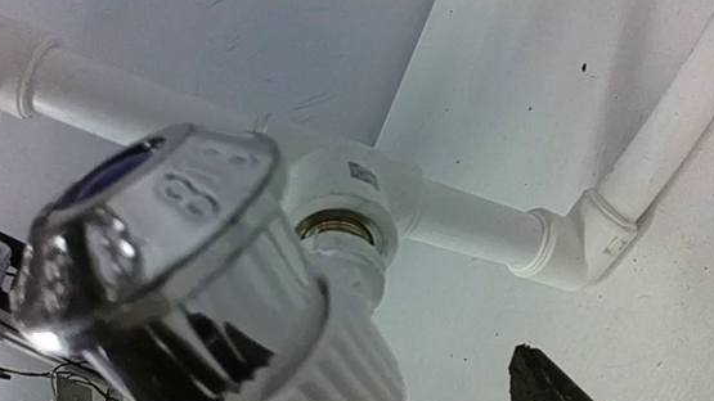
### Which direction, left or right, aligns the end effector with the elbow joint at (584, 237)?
Right.

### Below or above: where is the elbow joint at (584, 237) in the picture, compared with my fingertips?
Above.

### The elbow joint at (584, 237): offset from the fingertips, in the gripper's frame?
Right: 92 mm; down: 31 mm; forward: 91 mm.

